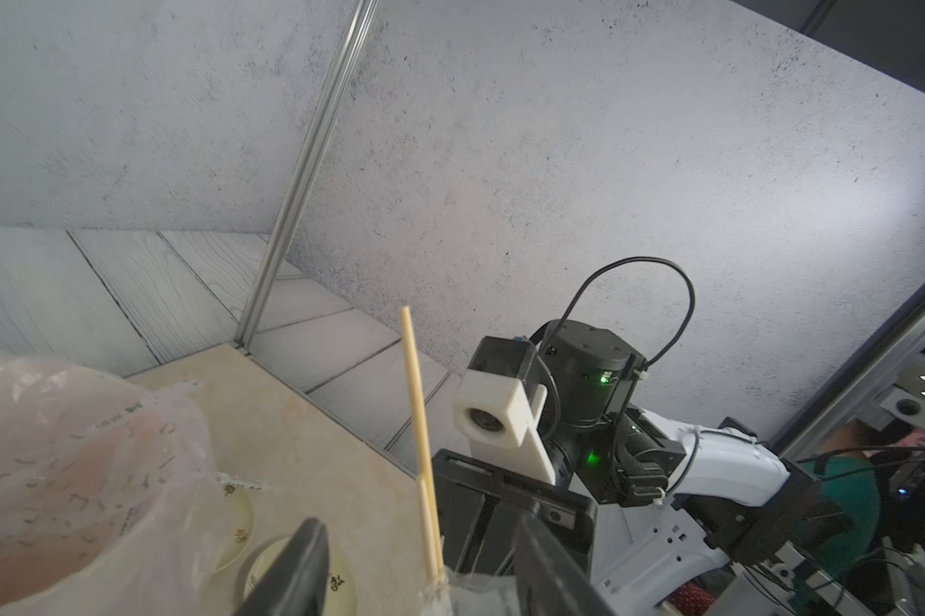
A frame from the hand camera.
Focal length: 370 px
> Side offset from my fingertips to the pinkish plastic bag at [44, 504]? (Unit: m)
0.272 left
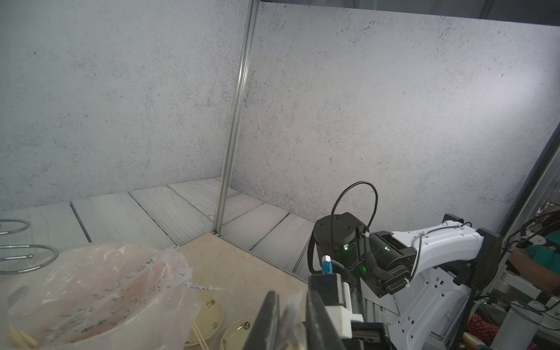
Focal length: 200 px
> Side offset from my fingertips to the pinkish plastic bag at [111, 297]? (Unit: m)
0.299 left
